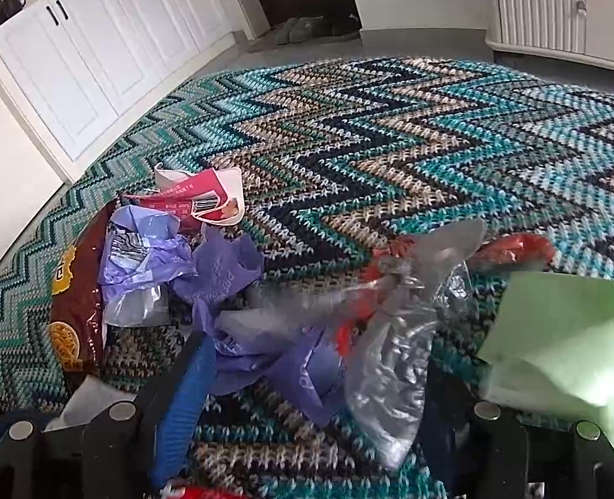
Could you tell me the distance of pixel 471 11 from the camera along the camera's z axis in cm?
112.1

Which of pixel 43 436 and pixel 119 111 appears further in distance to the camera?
pixel 119 111

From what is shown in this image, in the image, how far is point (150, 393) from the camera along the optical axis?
0.278 ft

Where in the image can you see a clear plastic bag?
(392, 350)

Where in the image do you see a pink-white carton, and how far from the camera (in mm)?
[203,201], 191 mm

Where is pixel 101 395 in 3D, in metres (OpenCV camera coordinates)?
(-0.090, 0.064, 0.134)

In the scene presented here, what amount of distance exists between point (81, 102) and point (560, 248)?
2041 millimetres

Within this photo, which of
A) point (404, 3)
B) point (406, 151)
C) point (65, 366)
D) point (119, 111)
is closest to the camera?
point (65, 366)

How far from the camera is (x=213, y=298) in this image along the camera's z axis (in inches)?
5.44

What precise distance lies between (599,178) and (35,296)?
38.7 centimetres

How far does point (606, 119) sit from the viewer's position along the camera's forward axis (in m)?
0.16

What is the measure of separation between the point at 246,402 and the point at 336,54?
1.67m

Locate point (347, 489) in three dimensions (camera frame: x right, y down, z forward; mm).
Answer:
(14, 80, 103)

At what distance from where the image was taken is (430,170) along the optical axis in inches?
7.24

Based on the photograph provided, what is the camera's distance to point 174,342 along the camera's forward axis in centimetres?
16.4

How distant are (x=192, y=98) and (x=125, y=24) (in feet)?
6.00

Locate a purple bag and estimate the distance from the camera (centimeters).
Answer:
(287, 356), 11.8 centimeters

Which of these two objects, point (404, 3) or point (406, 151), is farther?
point (404, 3)

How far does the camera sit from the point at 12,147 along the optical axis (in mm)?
1345

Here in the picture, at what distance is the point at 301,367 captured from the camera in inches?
4.47
